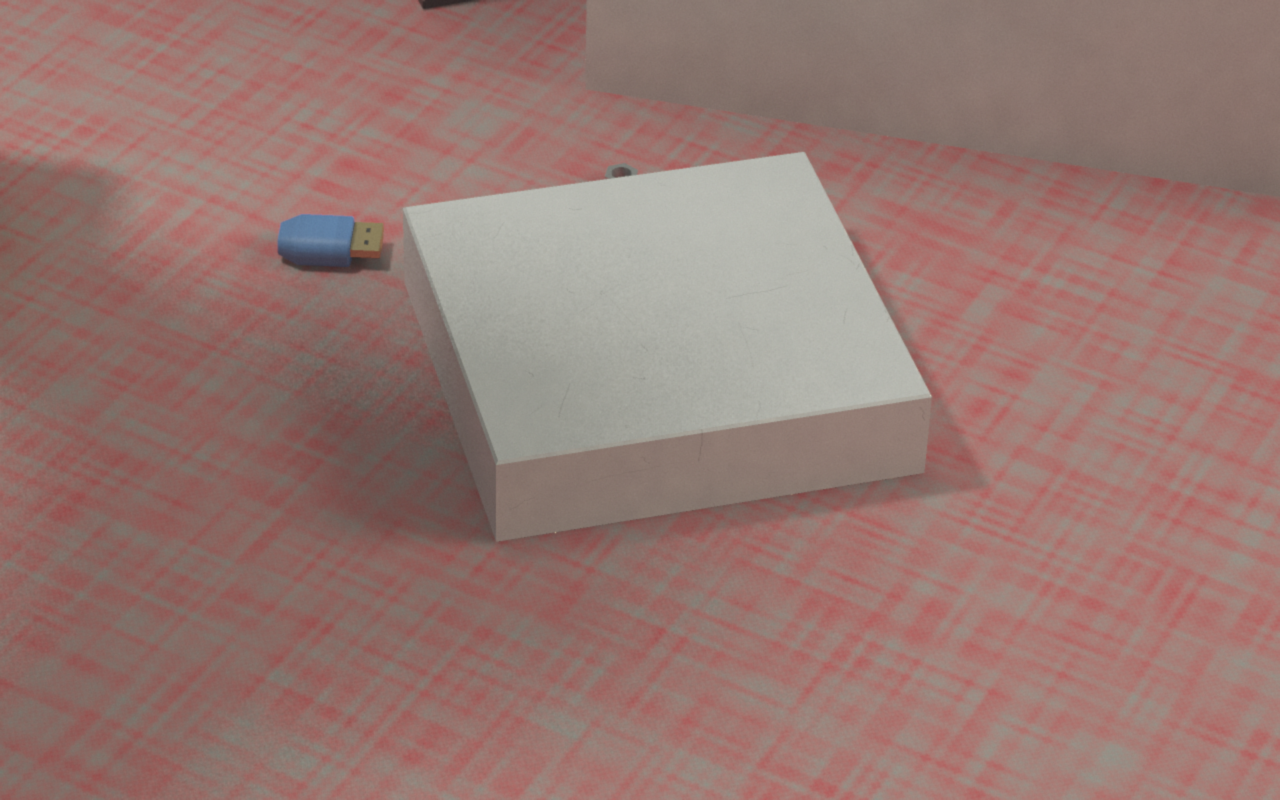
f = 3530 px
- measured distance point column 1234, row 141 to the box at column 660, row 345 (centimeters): 21.7
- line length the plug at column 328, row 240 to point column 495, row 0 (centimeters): 15.5
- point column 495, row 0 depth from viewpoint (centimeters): 118.2
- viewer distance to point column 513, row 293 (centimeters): 101.1
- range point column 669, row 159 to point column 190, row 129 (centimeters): 15.3
